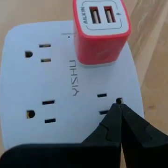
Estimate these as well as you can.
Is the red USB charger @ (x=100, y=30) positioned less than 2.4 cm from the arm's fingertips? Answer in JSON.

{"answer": false}

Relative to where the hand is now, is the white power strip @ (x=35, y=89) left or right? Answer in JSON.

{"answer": "left"}

